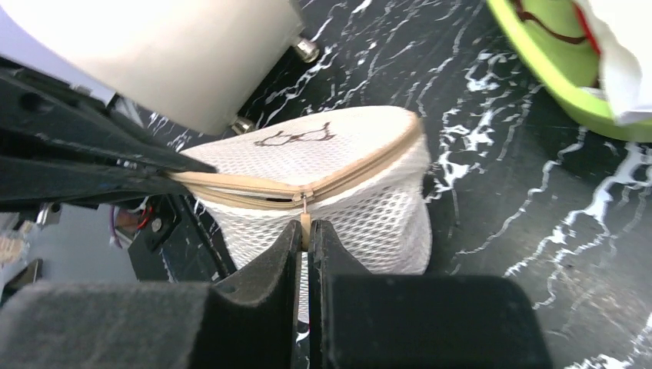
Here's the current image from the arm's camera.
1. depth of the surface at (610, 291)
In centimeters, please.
About 20.8 centimeters
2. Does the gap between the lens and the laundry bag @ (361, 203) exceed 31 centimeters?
No
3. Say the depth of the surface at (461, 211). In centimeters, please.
About 27.0 centimeters
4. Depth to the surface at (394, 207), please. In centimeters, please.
About 16.5 centimeters
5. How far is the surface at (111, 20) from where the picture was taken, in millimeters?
About 263 millimeters
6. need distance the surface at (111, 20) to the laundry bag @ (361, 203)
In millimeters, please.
About 258 millimeters
